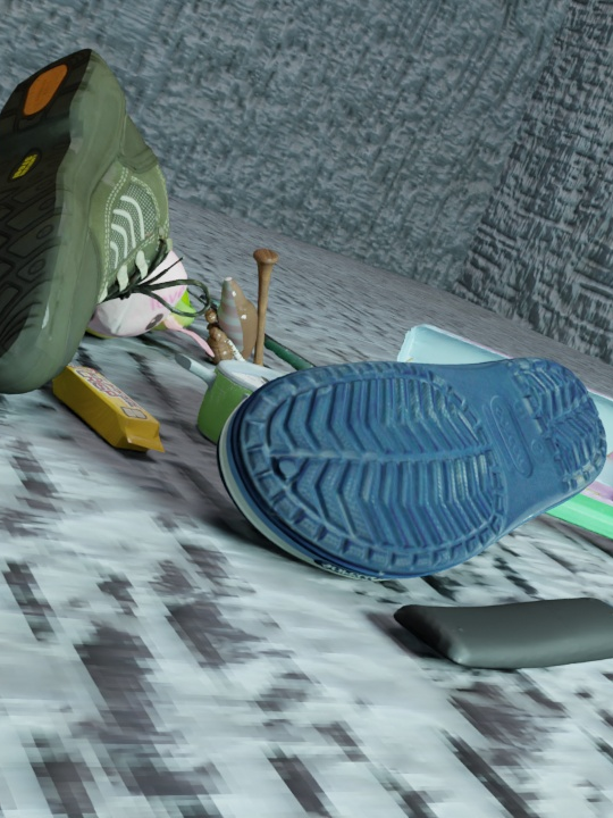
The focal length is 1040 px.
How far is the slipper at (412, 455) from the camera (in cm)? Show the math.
Opposite edges: (220, 472), (604, 465)
Actual size parallel to the image plane ≈ 19.9 cm
Size in pixels = √((604 − 220)² + (472 − 465)²) = 384 px
Depth = focal length × actual size ÷ size in pixels = 1040 × 19.9 ÷ 384 = 53.9 cm
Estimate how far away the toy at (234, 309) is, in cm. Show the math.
Opposite edges: (257, 249), (243, 359)
Actual size parallel to the image plane ≈ 8.8 cm
Size in pixels = √((257 − 243)² + (359 − 249)²) = 111 px
Depth = focal length × actual size ÷ size in pixels = 1040 × 8.8 ÷ 111 = 82.5 cm
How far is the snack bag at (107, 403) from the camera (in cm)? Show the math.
Opposite edges: (61, 371), (160, 451)
Actual size parallel to the image plane ≈ 6.8 cm
Size in pixels = √((160 − 61)² + (451 − 371)²) = 127 px
Depth = focal length × actual size ÷ size in pixels = 1040 × 6.8 ÷ 127 = 55.7 cm
